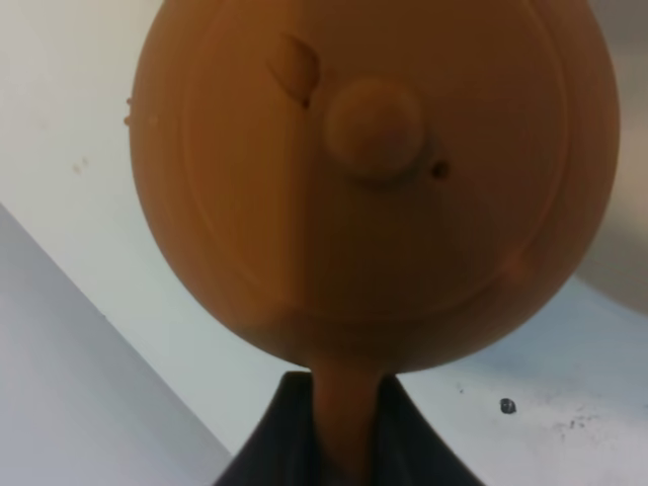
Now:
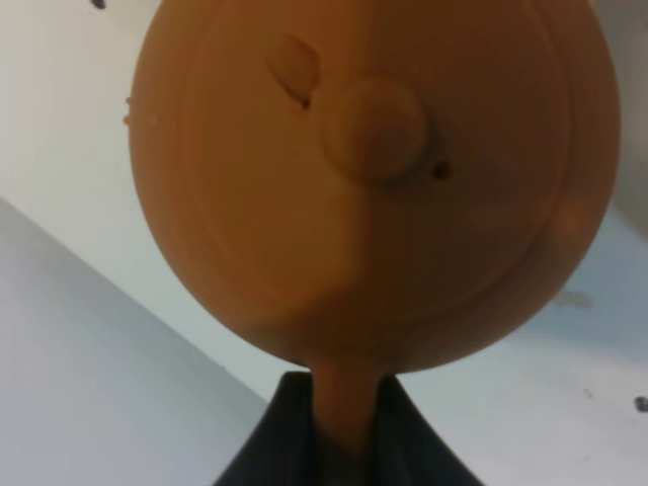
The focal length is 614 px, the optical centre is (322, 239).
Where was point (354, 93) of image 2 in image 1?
moved
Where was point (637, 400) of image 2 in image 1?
[503, 401]
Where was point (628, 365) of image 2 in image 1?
[503, 365]
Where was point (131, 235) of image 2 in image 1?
[33, 162]
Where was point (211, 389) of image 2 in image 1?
[86, 342]
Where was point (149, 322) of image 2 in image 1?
[32, 261]
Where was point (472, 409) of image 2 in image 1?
hidden
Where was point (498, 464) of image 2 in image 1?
hidden
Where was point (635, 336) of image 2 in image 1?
[515, 338]
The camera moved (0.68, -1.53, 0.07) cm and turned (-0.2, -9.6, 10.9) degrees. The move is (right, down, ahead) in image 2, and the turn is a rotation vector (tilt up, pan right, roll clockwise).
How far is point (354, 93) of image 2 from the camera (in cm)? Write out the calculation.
Same point in image 1: it moved, so can't triangulate
Depth by eye: about 8.0 cm
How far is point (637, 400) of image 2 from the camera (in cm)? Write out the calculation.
Same point in image 1: (503, 401)
Lens distortion: small
Without the rotation = (503, 401) rotated by (0.2, 9.6, -10.9) degrees = (651, 360)
Shift in y = 360 - 400 = -40 px
Pixels from centre = 360 - 239 = 121 px
Depth = (focal length * move down - pixels from centre * move ahead) / shift = (614 * (-1.53) - 121 * 0.07) / (-40) = (-939.42 - 8.47) / (-40) = -947.89 / (-40) = 23.7 cm
